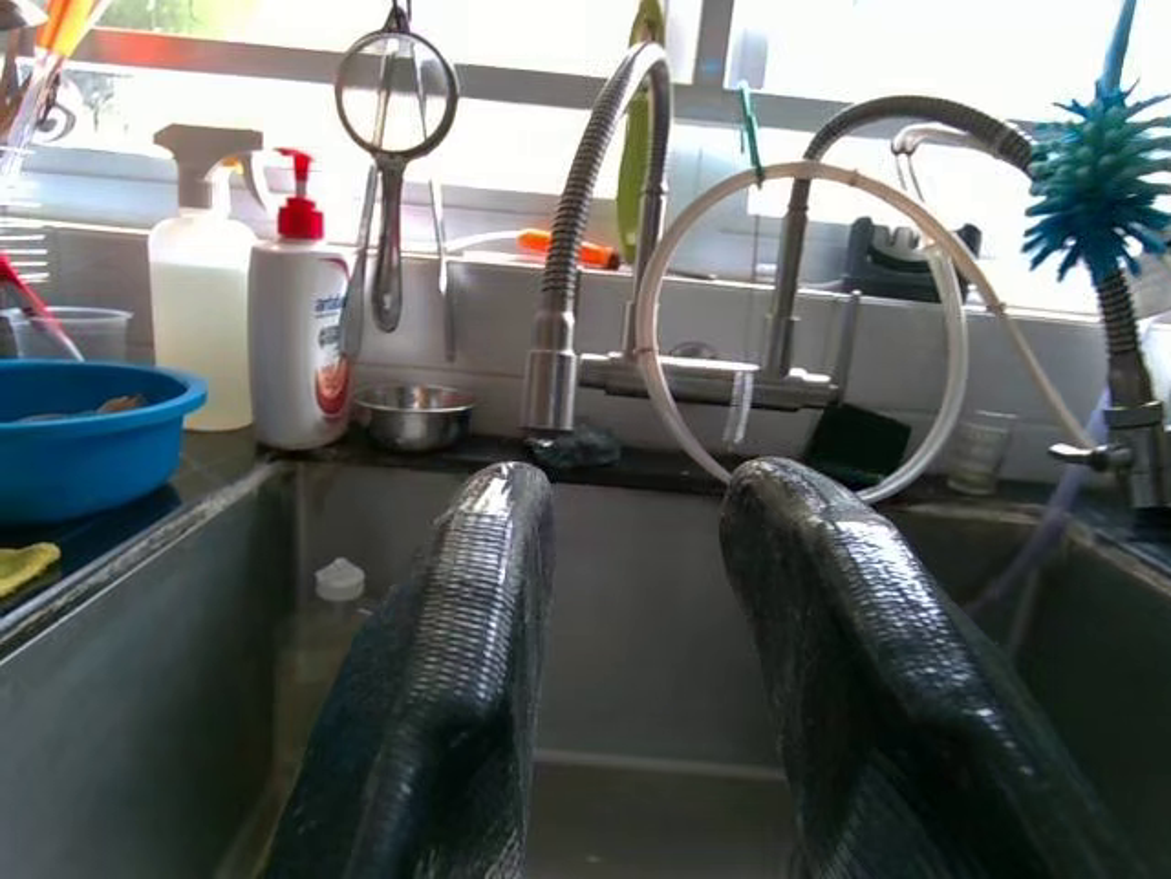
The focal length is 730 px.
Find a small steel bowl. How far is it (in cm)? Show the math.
Pixel: (405, 416)
Endpoints: (355, 418), (469, 418)
Size in pixels = 469 - 355 = 114 px
True size ≈ 8.2 cm
Depth = focal length · true size / size in pixels = 730 · 8.2 / 114 = 52.5 cm
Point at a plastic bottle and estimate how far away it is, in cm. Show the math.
Pixel: (299, 275)
Endpoints: (299, 152), (299, 447)
Size in pixels = 447 - 152 = 295 px
True size ≈ 19.2 cm
Depth = focal length · true size / size in pixels = 730 · 19.2 / 295 = 47.5 cm
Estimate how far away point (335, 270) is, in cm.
48.3
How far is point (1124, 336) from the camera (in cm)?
35.7
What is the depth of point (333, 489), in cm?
50.0
